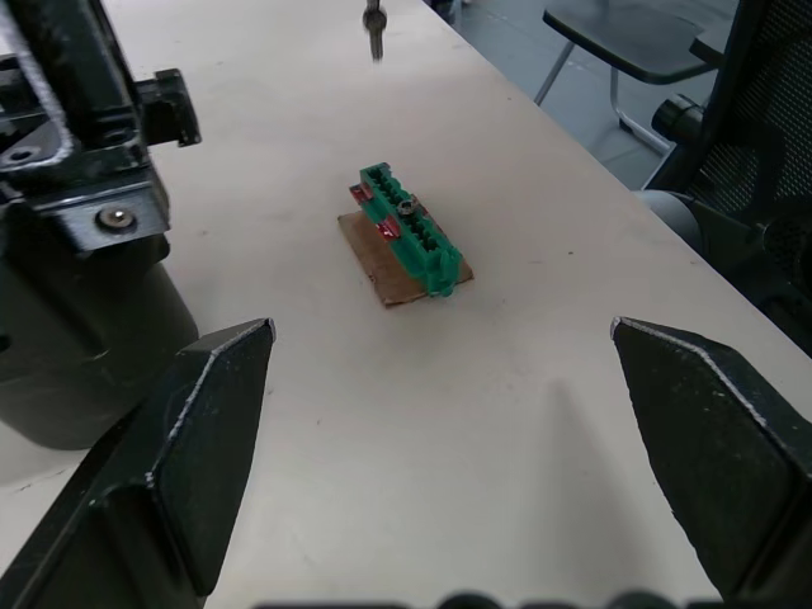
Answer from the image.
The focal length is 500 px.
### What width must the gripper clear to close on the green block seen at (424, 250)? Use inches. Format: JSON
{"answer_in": 0.5}

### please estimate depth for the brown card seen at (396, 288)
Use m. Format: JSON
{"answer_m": 0.141}

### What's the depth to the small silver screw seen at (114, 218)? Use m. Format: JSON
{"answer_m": 0.079}

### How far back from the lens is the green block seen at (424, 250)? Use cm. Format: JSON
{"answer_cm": 13.2}

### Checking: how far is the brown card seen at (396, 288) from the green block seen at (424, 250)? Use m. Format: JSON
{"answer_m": 0.015}

